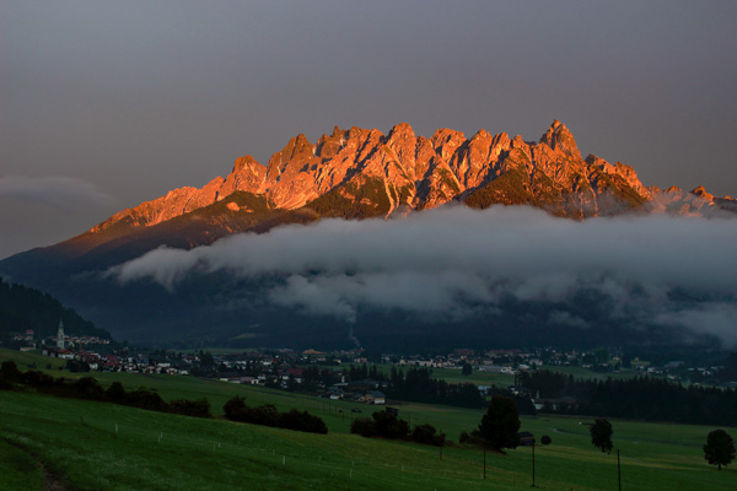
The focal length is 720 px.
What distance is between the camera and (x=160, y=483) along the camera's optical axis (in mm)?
45656

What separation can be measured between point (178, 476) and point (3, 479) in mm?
11645

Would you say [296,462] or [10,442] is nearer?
[10,442]

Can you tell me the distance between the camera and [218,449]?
65562 millimetres

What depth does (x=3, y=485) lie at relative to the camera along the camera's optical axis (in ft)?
127

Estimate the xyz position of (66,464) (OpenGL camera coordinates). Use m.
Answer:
(-19.10, -13.88, -45.81)

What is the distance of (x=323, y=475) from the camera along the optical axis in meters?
60.7

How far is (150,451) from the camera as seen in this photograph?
184 ft

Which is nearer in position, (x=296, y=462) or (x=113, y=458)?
(x=113, y=458)

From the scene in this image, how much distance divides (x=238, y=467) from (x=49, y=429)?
50.4 ft

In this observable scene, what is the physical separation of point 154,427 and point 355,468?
2305 centimetres

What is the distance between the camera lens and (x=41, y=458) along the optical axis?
154 ft

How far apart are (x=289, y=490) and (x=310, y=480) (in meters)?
6.15

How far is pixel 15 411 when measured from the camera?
6631 cm

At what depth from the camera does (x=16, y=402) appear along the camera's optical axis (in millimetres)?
76000

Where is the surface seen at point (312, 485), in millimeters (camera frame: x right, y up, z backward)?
(-4295, -18453, -55594)

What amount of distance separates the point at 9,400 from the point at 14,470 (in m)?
37.1

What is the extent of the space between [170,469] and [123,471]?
168 inches

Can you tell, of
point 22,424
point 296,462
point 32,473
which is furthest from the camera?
point 296,462

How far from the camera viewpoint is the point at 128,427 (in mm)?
72375

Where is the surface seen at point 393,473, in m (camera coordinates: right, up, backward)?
(2.56, -23.19, -73.62)

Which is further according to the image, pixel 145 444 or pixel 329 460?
pixel 329 460

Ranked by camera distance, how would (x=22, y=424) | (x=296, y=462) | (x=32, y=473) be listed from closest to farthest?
(x=32, y=473)
(x=22, y=424)
(x=296, y=462)
